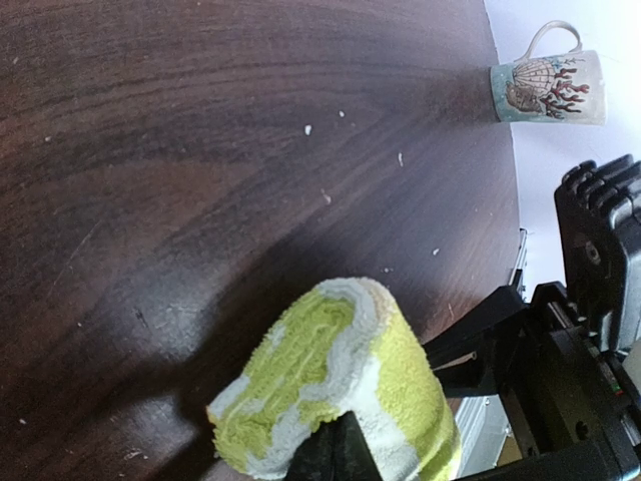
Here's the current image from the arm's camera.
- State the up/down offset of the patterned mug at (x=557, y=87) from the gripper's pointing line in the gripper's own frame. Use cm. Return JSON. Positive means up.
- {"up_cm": 13.4}
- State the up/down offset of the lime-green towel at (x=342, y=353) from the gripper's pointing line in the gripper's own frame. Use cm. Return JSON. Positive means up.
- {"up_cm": 2.9}
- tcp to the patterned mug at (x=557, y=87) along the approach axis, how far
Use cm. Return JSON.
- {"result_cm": 27.3}
